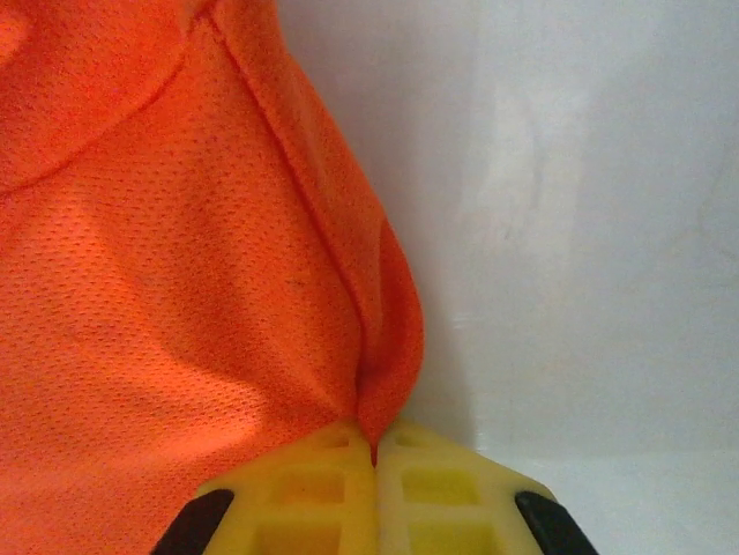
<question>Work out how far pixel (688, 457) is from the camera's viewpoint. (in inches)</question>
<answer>3.6 inches.</answer>
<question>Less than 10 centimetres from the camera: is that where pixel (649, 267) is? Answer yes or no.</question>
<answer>Yes.</answer>
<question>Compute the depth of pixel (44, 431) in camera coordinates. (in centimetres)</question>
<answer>9.4 centimetres.</answer>
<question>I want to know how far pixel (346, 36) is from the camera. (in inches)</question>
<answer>2.9 inches.</answer>
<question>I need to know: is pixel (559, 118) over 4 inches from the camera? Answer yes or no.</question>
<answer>No.</answer>
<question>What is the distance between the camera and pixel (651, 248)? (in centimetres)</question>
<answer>8.0 centimetres.</answer>
